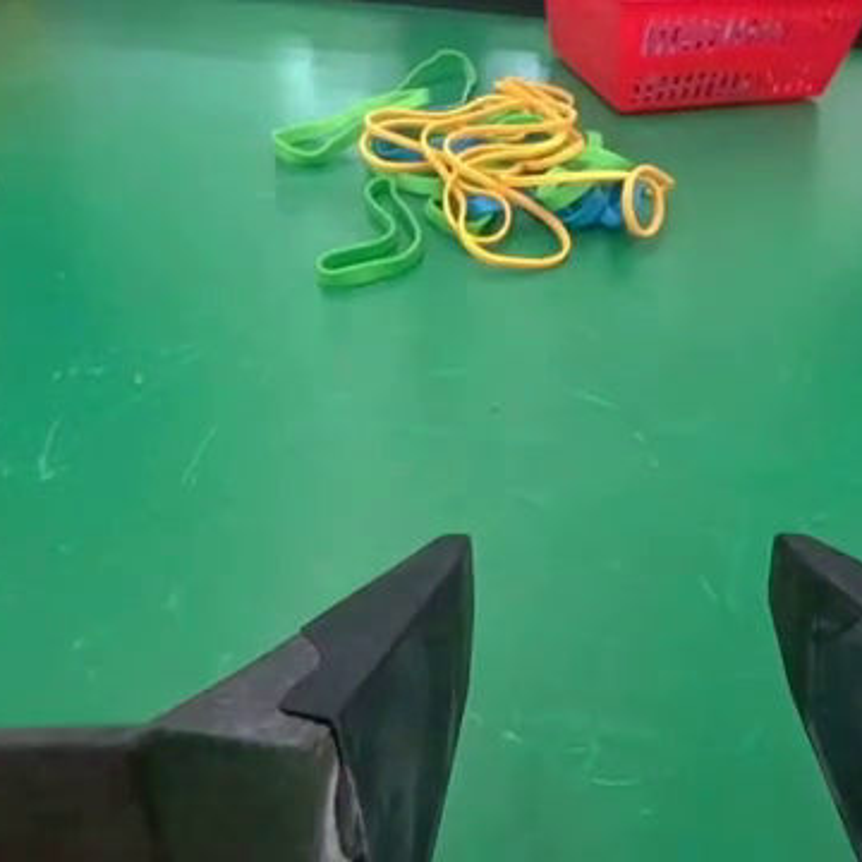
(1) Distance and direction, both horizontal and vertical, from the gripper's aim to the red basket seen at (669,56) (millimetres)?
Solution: right 45 mm / up 101 mm
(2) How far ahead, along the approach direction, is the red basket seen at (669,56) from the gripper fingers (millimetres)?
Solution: 309 mm
